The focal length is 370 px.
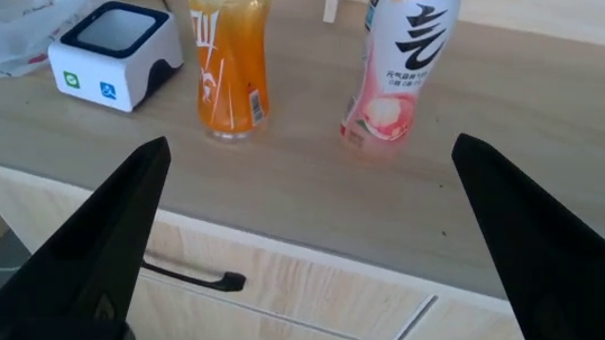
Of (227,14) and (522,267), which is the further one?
(227,14)

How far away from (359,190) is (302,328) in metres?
0.183

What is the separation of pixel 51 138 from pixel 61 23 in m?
0.175

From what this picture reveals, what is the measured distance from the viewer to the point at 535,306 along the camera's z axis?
8.9 cm

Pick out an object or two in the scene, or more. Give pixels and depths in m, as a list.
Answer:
- orange bottle there (257, 106): 0.346 m

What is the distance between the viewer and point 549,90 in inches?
19.98

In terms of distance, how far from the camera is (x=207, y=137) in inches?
15.12

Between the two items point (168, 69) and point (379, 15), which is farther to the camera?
point (168, 69)

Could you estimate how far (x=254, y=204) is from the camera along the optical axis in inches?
13.20

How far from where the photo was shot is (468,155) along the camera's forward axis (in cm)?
11.7

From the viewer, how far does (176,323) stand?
553 mm

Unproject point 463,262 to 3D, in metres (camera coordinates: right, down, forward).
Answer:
(0.136, 0.079, 0.324)

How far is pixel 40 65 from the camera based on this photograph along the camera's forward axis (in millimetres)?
421

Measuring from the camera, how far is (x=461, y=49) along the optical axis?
553 millimetres

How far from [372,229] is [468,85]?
28.0 centimetres

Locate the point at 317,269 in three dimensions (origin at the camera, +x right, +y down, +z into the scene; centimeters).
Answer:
(1.2, 8.8, 32.6)

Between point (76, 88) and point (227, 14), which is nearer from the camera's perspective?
point (227, 14)

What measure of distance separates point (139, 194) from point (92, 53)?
33.6 centimetres
